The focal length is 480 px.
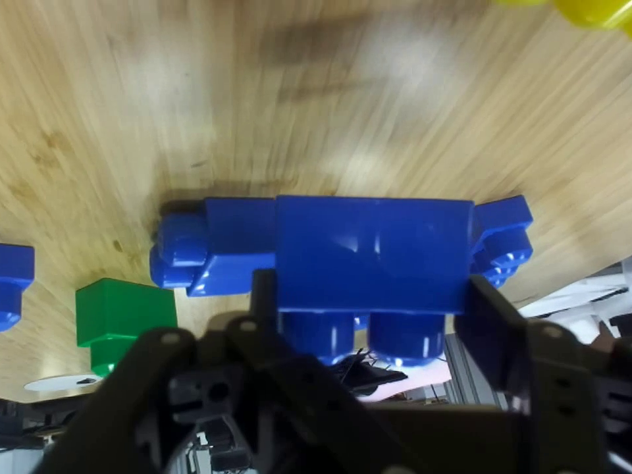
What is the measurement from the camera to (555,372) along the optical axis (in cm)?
10.0

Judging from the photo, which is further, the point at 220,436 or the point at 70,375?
the point at 220,436

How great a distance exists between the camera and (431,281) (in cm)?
15.1

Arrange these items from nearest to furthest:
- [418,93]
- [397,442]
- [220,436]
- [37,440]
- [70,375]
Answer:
[397,442], [418,93], [70,375], [220,436], [37,440]

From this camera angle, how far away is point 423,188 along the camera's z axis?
0.273 meters

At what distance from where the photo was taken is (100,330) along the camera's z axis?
0.285m

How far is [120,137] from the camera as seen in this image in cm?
17.4

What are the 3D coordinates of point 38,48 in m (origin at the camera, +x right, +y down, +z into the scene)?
(-0.078, -0.053, 0.131)

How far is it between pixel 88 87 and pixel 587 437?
156mm

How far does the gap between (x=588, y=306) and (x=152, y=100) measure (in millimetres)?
1413

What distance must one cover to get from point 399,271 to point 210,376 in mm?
67

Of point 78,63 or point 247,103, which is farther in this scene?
point 247,103

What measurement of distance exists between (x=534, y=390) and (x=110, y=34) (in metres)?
0.137

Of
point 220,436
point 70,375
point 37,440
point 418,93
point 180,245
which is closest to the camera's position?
point 418,93

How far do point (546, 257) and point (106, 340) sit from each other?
39.7 cm

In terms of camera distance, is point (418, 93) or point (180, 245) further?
point (180, 245)

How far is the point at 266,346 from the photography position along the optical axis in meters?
0.111

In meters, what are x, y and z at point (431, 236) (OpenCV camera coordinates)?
(0.035, 0.000, 0.150)

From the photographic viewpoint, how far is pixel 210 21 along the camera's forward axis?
0.136 m

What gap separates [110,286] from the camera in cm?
29.7

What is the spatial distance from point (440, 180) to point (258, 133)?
12.0 cm

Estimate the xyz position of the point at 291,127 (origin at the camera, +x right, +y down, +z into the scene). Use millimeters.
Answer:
(-10, -43, 191)

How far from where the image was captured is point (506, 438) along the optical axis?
0.295 feet
